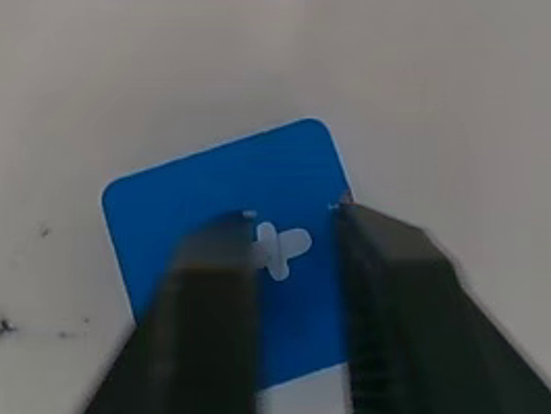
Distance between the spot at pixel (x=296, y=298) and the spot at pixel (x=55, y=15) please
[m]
0.060m
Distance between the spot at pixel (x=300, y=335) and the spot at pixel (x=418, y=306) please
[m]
0.031m
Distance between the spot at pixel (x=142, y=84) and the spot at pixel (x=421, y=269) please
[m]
0.063m
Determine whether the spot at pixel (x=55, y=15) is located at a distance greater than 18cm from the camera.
no
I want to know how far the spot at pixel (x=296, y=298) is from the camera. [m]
0.103m
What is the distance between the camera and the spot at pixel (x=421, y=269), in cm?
7.8cm
